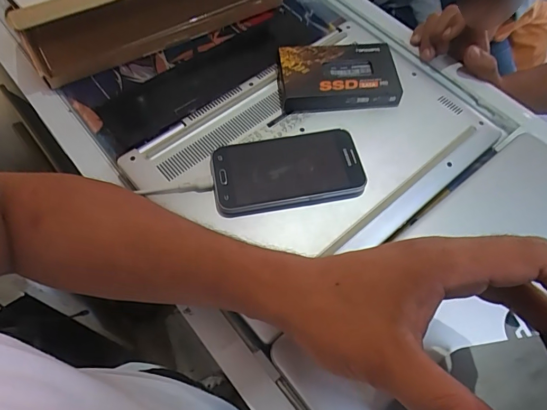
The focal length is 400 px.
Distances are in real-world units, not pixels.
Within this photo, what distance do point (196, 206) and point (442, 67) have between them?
1.073 ft

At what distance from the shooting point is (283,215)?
1.124 ft

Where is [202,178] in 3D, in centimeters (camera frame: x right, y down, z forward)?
(-6.0, -2.2, 34.1)

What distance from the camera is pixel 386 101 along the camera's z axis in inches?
15.42

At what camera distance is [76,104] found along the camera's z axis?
1.302 feet

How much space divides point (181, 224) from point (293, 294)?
4.13 inches

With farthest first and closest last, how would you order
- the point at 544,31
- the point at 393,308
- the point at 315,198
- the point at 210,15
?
the point at 544,31 > the point at 210,15 > the point at 315,198 > the point at 393,308

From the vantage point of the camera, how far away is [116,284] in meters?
0.28

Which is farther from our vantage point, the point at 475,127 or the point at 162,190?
the point at 475,127

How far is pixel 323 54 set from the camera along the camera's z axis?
1.300 ft

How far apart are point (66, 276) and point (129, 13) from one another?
274mm

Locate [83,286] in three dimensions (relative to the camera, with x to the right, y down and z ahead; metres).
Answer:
(-0.139, 0.060, 0.294)

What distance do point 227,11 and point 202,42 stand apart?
0.04 m

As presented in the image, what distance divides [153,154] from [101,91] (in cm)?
11.0

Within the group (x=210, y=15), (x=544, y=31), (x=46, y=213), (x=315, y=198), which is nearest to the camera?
(x=46, y=213)

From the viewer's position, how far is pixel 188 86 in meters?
0.44

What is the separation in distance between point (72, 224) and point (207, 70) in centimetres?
25.6

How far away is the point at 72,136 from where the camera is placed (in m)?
0.39

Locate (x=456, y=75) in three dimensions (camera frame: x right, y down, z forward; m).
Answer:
(0.208, -0.147, 0.454)

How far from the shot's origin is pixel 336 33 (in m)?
0.45

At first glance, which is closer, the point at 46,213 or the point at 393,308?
the point at 393,308

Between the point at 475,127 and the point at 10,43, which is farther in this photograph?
the point at 10,43

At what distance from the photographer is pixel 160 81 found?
0.43 m
